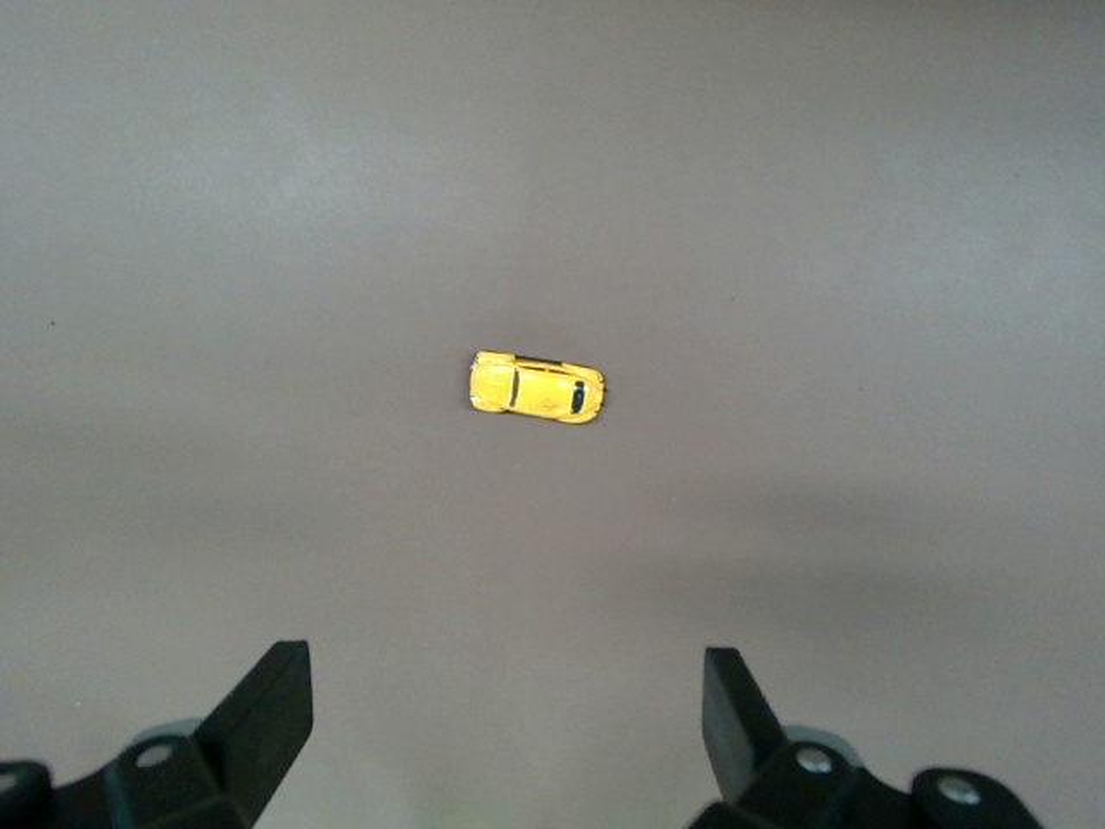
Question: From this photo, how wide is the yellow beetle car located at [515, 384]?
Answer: 4.4 cm.

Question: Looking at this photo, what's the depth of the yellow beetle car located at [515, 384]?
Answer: 51.7 cm.

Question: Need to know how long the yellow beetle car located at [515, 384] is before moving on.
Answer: 10.6 cm.

